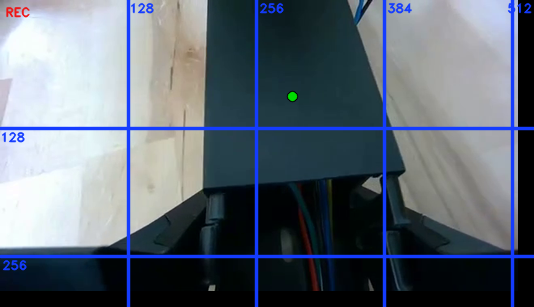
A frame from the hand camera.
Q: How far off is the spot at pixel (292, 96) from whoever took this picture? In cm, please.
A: 8.2 centimeters
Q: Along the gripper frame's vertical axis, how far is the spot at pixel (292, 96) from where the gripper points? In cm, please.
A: 4.2 centimeters up
